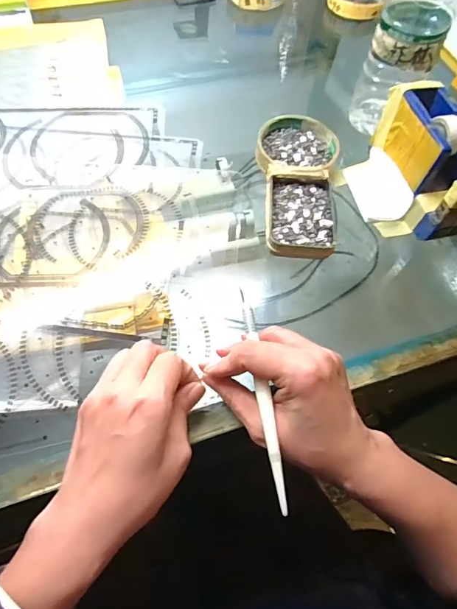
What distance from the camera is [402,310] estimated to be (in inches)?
26.43

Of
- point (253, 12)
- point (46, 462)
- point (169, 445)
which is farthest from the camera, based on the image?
point (253, 12)

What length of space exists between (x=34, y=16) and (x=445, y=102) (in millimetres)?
584

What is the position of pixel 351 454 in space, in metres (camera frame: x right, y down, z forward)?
(0.078, 0.096, 0.275)

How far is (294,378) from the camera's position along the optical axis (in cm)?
26.5

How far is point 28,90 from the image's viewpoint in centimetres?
46.0

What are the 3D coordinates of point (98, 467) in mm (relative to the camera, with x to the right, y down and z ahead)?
(-75, 93, 242)

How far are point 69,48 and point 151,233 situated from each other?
30.3 centimetres

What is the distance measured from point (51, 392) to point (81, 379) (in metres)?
0.022

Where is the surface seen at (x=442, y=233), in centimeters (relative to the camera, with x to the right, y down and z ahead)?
(19.6, -6.6, 39.2)

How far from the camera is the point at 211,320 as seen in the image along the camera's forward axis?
34.5cm

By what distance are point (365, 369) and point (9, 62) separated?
51.5cm

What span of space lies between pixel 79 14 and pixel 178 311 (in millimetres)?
554

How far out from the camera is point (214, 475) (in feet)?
1.452

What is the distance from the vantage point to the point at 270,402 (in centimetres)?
28.1

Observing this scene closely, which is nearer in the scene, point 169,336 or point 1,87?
point 169,336

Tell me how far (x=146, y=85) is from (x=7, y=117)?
386mm

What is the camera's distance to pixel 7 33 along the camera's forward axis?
1.673 feet

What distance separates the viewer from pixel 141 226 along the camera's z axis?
1.219 ft

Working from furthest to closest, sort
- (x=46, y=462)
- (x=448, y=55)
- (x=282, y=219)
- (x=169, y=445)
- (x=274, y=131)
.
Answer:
(x=448, y=55) → (x=274, y=131) → (x=282, y=219) → (x=46, y=462) → (x=169, y=445)

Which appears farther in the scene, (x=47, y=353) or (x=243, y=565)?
(x=243, y=565)

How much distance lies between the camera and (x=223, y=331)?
13.57 inches
